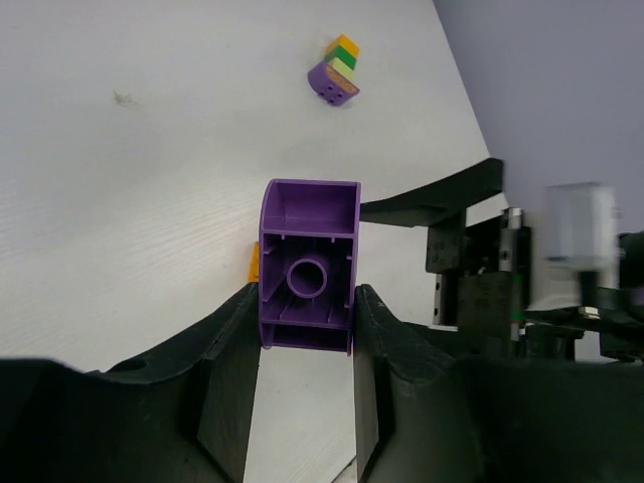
Q: closer one? pixel (307, 72) / pixel (94, 135)
(1) pixel (307, 72)
(2) pixel (94, 135)
A: (2) pixel (94, 135)
Q: For pixel (15, 151) and pixel (357, 306), which is farther from the camera?
(1) pixel (357, 306)
(2) pixel (15, 151)
A: (2) pixel (15, 151)
Q: how far apart pixel (357, 306) and pixel (450, 114)
(1) 33.2 centimetres
(2) 65.9 centimetres
(3) 16.8 centimetres
(4) 8.5 centimetres
A: (2) 65.9 centimetres
Q: distance camera pixel (450, 114)
(1) 132.2 centimetres
(2) 36.0 centimetres
(3) 69.0 centimetres
(4) 18.8 centimetres
A: (3) 69.0 centimetres
Q: I want the one farther from the camera, pixel (201, 156) or pixel (509, 349).
(1) pixel (509, 349)
(2) pixel (201, 156)
A: (2) pixel (201, 156)
Q: Let me check the distance from pixel (201, 156) to pixel (509, 349).
(1) 47.9 centimetres
(2) 31.8 centimetres
A: (2) 31.8 centimetres
